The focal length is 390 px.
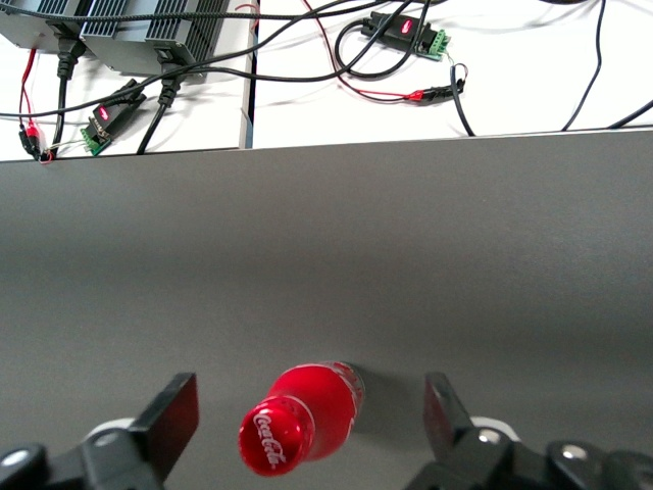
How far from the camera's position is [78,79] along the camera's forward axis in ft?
1.475

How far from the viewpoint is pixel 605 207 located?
0.330m

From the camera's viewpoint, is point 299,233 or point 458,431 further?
point 299,233

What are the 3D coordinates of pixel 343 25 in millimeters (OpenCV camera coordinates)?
(13, -237, 420)

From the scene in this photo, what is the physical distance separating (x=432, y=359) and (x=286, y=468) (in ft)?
0.604

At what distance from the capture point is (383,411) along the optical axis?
310 mm

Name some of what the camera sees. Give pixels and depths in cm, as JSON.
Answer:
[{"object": "coke bottle", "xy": [304, 417], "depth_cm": 17.4}]

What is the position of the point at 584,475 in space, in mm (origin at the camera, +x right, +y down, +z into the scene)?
(53, 48, 81)

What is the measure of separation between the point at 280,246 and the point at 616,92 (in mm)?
343

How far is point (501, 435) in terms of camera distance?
0.094 m

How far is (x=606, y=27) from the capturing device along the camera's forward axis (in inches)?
14.96

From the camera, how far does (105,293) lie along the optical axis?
0.367m

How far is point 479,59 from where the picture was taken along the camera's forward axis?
15.35 inches

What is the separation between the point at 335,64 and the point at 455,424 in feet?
1.270

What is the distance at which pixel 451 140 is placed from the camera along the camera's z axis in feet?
1.184

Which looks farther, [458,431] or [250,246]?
[250,246]

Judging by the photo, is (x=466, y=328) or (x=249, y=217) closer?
(x=466, y=328)

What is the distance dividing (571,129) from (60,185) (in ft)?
1.667
